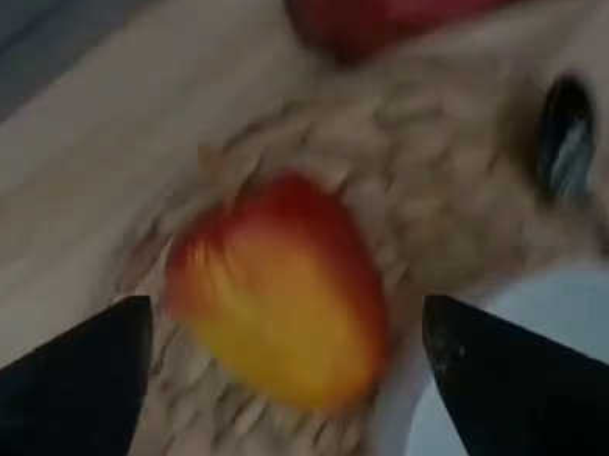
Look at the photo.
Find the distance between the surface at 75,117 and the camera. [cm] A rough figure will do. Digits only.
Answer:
21
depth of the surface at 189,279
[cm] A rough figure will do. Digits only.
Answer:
18
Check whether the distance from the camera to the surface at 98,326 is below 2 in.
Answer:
Nope.
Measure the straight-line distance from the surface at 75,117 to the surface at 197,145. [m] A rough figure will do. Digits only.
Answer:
0.05
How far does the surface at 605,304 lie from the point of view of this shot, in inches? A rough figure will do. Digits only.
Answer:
8
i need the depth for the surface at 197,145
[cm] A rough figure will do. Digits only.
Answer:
23
